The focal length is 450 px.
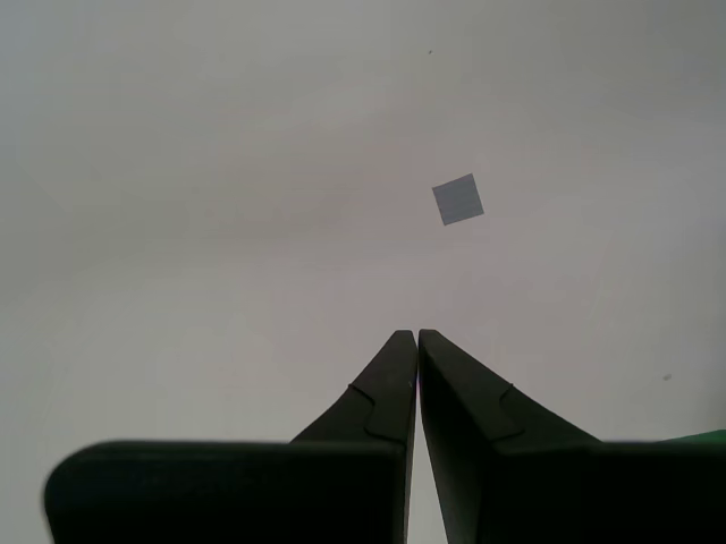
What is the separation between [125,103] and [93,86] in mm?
30

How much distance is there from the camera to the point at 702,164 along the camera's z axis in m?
0.230

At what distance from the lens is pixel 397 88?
267 millimetres

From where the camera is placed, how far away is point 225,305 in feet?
0.924

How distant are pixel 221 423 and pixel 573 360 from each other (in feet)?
0.693

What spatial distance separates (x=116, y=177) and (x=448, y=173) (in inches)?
8.83

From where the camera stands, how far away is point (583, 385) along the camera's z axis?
236mm

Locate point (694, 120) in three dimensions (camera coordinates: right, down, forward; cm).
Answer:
(17.0, -8.2, 23.2)

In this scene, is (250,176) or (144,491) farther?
(250,176)

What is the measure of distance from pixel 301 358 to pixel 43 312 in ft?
0.631

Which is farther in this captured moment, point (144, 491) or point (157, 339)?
point (157, 339)

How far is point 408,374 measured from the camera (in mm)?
78

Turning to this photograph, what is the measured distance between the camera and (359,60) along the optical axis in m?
0.273

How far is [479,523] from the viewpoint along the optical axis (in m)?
0.063

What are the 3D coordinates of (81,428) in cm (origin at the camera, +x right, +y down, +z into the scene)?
(-19.5, 10.3, 29.7)

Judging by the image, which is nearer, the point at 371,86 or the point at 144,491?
the point at 144,491

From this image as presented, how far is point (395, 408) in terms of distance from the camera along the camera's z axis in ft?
0.215

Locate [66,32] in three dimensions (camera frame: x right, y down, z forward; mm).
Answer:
(-219, -175, 318)

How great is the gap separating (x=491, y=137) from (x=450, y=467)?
0.218 metres

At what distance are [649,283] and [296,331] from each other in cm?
19.8

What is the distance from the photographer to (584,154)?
0.243m
